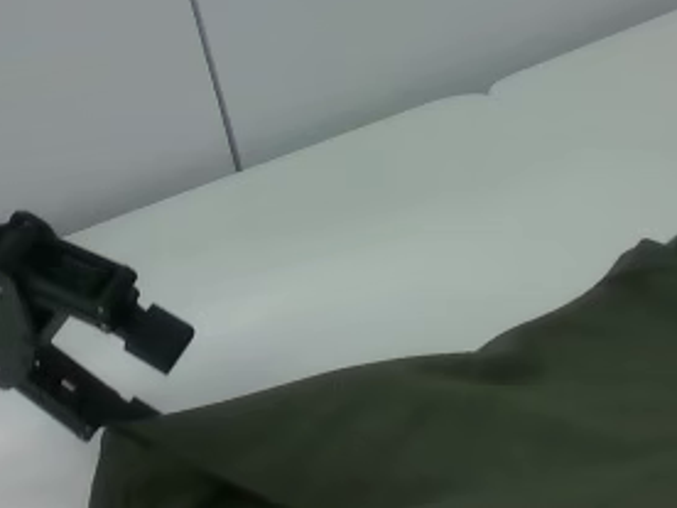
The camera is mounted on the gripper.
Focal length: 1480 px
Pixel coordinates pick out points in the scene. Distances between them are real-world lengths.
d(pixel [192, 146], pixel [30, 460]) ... 330 mm
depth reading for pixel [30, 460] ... 631 mm
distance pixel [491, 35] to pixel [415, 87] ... 63 mm
